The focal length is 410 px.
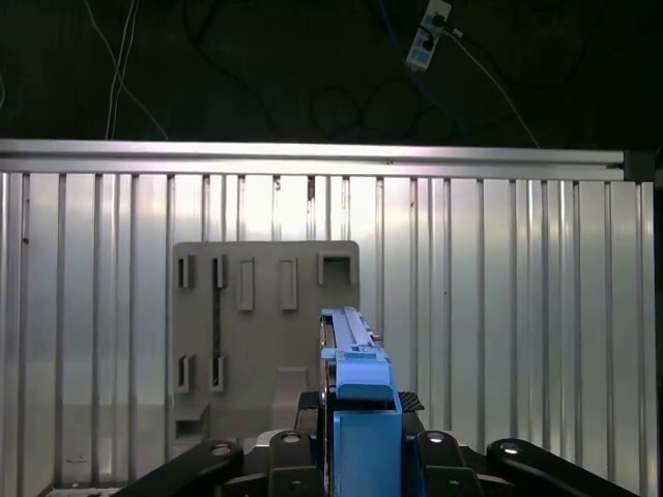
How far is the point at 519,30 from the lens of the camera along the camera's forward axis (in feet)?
4.453

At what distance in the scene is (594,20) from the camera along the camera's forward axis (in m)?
1.375

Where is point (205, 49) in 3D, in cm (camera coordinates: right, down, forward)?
(-39.5, -65.4, 130.8)

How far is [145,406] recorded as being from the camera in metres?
0.458

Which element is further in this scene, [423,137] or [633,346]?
[423,137]

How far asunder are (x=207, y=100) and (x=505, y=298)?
3.772ft

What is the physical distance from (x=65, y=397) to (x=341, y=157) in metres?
0.410

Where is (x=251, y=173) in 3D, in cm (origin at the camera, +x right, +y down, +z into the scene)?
(-8.9, -9.1, 47.1)

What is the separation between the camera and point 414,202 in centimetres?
48.5

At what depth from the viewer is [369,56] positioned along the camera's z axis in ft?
4.350

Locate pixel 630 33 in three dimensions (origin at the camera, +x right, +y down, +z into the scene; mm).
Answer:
(1026, -748, 1386)

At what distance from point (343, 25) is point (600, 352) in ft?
4.028

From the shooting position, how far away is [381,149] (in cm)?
47.8

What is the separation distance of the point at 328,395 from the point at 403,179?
0.380 meters

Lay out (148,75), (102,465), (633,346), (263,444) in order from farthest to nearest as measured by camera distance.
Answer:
1. (148,75)
2. (633,346)
3. (102,465)
4. (263,444)

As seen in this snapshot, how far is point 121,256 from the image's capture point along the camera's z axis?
46.0cm

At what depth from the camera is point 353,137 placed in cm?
132.6

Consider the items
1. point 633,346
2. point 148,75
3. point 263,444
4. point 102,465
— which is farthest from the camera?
point 148,75

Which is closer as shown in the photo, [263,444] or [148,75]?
[263,444]

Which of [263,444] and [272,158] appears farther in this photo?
[272,158]

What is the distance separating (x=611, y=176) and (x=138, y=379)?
1.986ft

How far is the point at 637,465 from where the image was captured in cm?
48.5

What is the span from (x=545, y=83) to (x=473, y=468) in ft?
5.128
